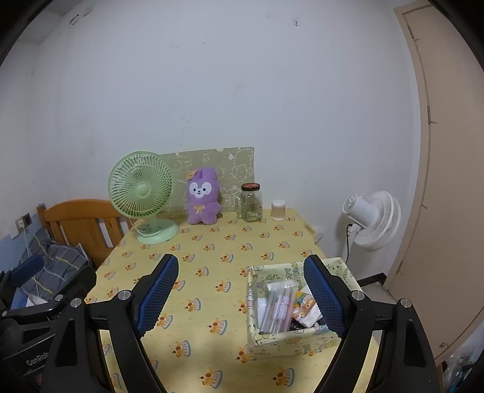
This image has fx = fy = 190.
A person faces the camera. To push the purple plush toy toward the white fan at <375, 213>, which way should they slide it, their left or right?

left

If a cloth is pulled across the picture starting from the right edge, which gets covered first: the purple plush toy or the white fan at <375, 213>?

the white fan

